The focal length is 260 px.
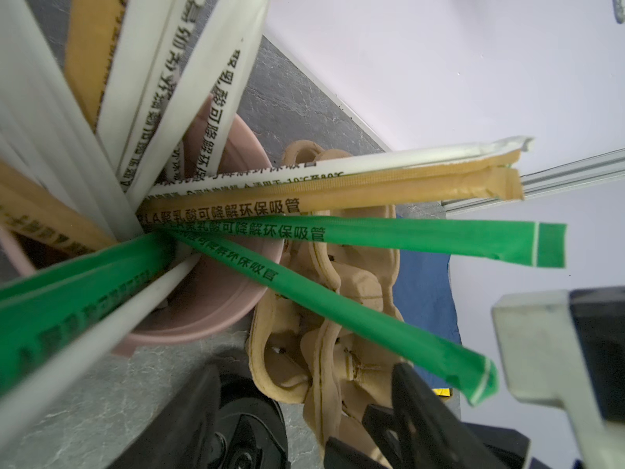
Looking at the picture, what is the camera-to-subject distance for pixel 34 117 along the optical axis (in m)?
0.070

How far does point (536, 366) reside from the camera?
0.276 ft

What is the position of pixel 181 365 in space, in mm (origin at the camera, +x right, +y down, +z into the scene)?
(-95, 88, 187)

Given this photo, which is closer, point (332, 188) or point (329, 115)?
point (332, 188)

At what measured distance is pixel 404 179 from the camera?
10.7 centimetres

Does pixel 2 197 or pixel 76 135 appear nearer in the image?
pixel 2 197

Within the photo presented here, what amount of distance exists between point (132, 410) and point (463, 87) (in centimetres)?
51.7

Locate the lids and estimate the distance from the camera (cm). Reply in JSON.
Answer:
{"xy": [245, 430], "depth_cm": 17.5}

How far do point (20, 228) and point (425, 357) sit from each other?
11.6cm

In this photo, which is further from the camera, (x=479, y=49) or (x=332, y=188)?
(x=479, y=49)

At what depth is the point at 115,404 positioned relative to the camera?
0.157 m

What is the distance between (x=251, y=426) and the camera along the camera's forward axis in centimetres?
17.8

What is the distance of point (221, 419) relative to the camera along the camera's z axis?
0.168m

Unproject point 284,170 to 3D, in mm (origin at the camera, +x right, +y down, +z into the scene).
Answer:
(-12, -26, 114)

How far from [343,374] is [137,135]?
209mm

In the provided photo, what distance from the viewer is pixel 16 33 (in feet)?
0.197

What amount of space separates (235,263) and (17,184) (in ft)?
0.238

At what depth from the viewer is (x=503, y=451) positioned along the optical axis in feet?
0.401
